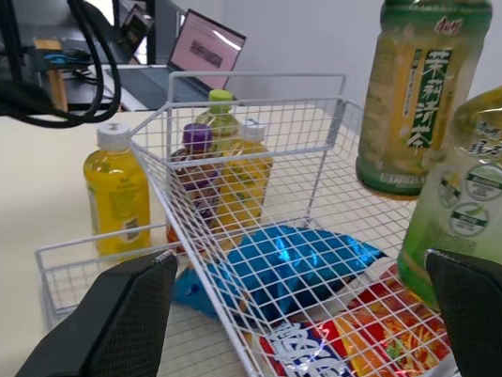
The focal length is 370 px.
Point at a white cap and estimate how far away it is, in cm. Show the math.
Location: (112, 133)
Edge pixels: (97, 136), (129, 136)
Apparent size = 129 - 97 = 32 px
Actual size ≈ 2.7 cm
Depth = focal length × actual size / apparent size = 370 × 2.7 / 32 = 31.2 cm
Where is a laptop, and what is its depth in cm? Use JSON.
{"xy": [205, 46], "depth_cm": 113.9}
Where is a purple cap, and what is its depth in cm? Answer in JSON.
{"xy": [197, 133], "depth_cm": 32.4}
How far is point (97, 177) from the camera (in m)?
0.336
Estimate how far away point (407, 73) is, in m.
0.195
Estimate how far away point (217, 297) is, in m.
0.168
